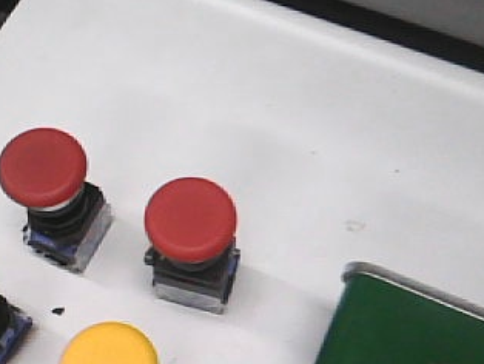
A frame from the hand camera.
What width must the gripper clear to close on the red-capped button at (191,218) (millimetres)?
approximately 38 millimetres
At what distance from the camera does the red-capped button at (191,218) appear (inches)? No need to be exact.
approximately 12 inches
